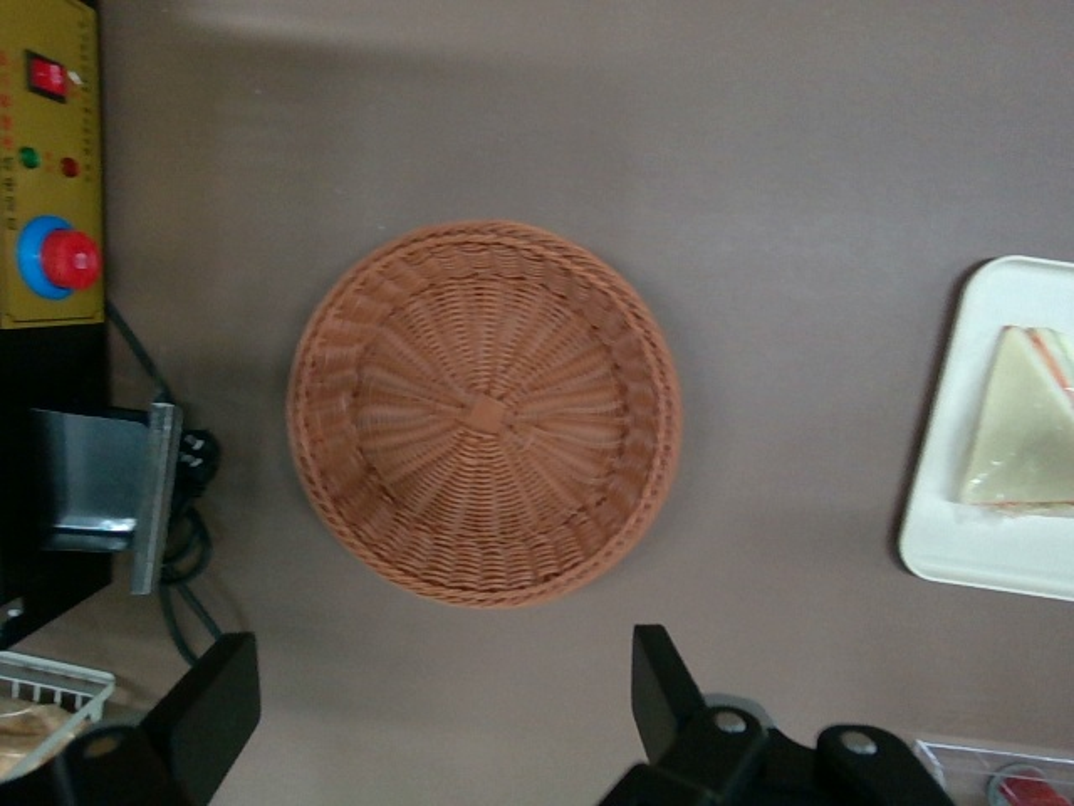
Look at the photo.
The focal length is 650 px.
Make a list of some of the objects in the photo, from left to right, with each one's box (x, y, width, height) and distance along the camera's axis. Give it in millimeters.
1. yellow control box: [0, 0, 104, 329]; 451 mm
2. white plastic basket: [0, 652, 116, 127]; 567 mm
3. brown wicker basket: [289, 222, 392, 386]; 521 mm
4. white rectangular plate: [899, 257, 175, 344]; 537 mm
5. clear plastic container: [913, 739, 161, 67]; 574 mm
6. wrapped sandwich: [960, 326, 114, 188]; 522 mm

